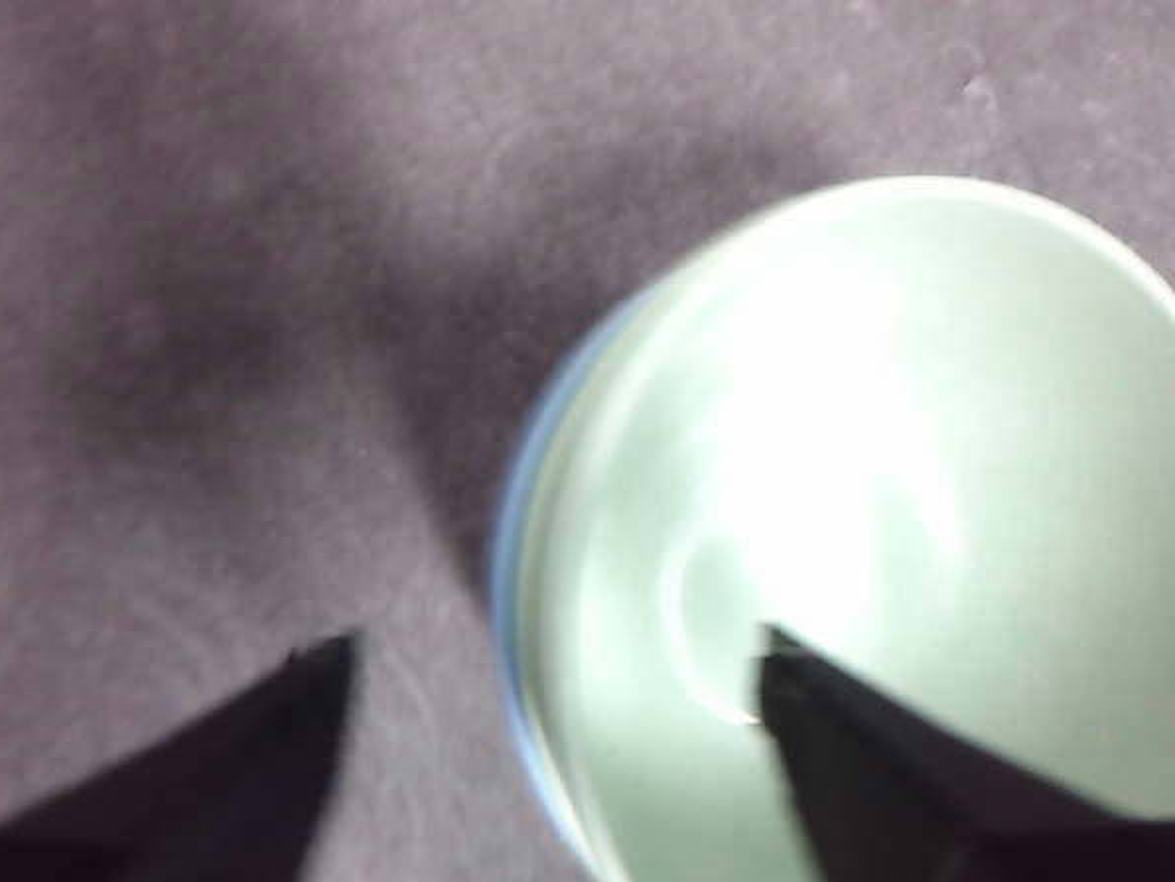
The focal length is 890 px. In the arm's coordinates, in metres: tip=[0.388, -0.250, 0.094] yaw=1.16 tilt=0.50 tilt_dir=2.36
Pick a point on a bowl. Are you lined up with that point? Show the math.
Bowl: pixel (858, 535)
Where the gripper would land: (530, 643)
Gap right in the picture ≈ 0.087 m
Gap up in the picture ≈ 0.021 m
Picture right, in the arm's axes = (cos(yaw), sin(yaw)) = (cos(1.16), sin(1.16)) = (0.399, 0.917)
Picture up, in the arm's axes = (-sin(yaw), cos(yaw)) = (-0.917, 0.399)
Move = gap right × picture right + gap up × picture up = 0.087 × (0.399, 0.917) + 0.021 × (-0.917, 0.399) = (0.015, 0.088) m
New position = tip + move = (0.388, -0.250) + (0.015, 0.088) = (0.403, -0.162) m
Length of the move = √(0.015² + 0.088²) = 0.089 m
Lined up (within 0.02 m)? 0.089 ≥ 0.02, so no
